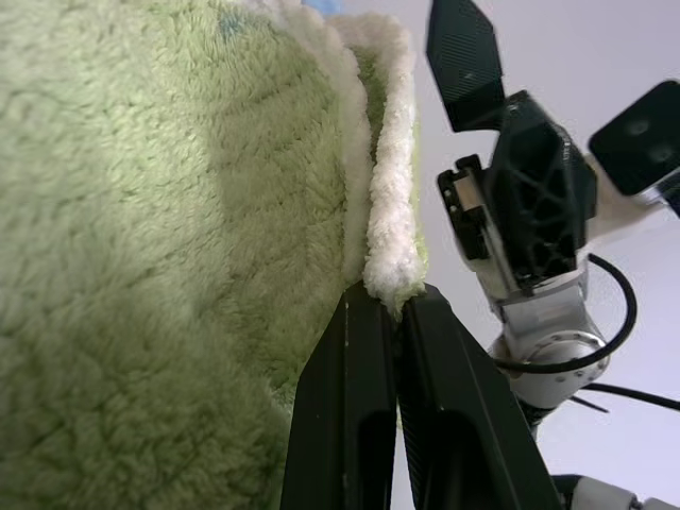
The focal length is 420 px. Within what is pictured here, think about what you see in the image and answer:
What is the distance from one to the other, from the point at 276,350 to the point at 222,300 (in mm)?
18

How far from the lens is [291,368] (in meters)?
0.091

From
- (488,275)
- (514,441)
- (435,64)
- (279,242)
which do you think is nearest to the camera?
(514,441)

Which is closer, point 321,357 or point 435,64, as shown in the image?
point 321,357

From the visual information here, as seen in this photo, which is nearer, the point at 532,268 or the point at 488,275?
the point at 532,268

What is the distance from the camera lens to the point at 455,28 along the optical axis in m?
0.141

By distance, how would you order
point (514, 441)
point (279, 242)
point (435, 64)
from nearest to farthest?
point (514, 441) → point (279, 242) → point (435, 64)

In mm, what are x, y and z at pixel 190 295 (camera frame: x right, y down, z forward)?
(-33, 9, 92)

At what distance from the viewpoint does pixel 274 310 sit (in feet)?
0.332

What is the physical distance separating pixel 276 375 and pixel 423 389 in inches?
1.43

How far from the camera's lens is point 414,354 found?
0.234 ft

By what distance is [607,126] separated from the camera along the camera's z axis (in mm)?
173

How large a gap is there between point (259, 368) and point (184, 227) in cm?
3.8

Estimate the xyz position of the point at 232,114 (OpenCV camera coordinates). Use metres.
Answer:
(-0.032, -0.041, 0.119)

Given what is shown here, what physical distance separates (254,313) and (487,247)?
0.104 meters

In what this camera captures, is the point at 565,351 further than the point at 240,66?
Yes

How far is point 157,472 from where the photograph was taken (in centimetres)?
6.7

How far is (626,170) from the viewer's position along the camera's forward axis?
168mm

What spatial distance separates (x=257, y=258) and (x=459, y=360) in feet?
0.193

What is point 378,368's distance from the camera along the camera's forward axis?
0.068 m

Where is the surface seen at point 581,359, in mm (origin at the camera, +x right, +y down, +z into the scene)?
(126, 54, 218)

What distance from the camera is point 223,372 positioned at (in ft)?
0.279

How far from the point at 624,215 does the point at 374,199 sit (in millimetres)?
135
